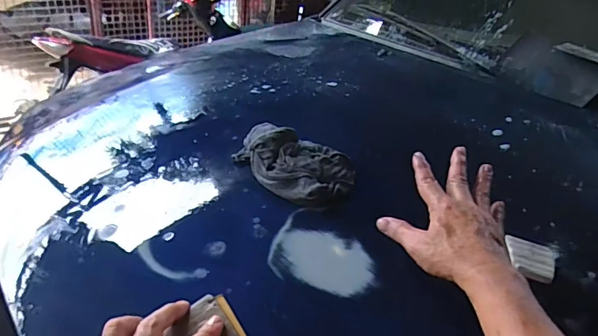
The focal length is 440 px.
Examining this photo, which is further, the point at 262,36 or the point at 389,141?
the point at 262,36

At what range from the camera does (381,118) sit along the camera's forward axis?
2.732ft

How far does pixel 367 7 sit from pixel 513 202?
1.17 m

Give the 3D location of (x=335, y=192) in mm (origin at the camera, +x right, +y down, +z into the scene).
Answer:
(50, 34, 602)

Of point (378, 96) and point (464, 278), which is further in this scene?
point (378, 96)

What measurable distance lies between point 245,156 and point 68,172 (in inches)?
43.66

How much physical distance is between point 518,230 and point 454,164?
0.418 feet

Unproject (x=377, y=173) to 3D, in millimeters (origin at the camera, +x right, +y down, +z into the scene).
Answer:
(116, 8, 653)

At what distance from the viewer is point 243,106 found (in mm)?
859

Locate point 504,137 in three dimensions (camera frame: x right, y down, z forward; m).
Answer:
(0.363, -0.054, 0.776)

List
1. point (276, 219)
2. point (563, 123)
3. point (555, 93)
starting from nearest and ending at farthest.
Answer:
1. point (276, 219)
2. point (563, 123)
3. point (555, 93)

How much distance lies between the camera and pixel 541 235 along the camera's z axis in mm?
560

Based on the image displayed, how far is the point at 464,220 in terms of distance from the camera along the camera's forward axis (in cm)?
44.6

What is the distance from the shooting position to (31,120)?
103.6 centimetres

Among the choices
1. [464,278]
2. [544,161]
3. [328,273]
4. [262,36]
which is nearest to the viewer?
[464,278]

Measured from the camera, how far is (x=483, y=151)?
2.418ft

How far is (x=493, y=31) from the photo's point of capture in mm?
1265

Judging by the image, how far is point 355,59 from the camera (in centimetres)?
113.4

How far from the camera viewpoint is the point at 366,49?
1.23m

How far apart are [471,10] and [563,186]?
34.22 inches

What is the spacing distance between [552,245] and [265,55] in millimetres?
845

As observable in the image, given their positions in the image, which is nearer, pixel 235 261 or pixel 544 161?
pixel 235 261

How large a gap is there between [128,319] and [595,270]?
0.52 meters
